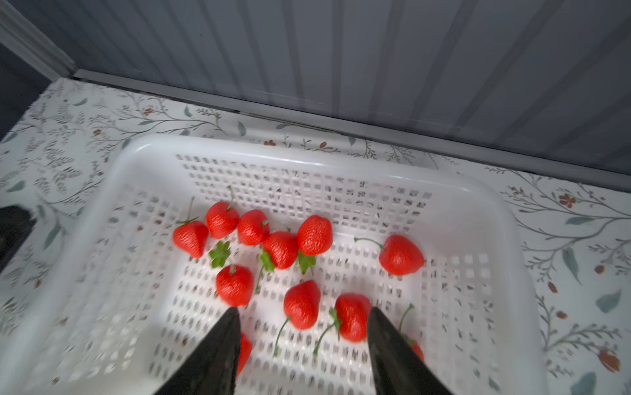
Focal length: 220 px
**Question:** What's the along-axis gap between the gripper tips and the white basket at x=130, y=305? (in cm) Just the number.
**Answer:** 8.8

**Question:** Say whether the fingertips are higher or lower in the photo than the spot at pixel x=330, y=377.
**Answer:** higher

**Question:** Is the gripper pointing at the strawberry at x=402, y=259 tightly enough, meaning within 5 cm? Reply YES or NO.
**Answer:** NO

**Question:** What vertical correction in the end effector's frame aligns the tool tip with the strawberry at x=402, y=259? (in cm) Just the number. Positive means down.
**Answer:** +6.4

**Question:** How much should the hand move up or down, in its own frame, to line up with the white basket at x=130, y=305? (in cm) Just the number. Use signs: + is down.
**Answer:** +10.5

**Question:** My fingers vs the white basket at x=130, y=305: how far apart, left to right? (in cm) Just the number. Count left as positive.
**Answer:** +17.7

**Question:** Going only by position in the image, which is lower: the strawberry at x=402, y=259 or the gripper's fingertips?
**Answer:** the gripper's fingertips

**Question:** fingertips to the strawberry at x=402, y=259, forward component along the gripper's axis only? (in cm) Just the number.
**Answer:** 10.7

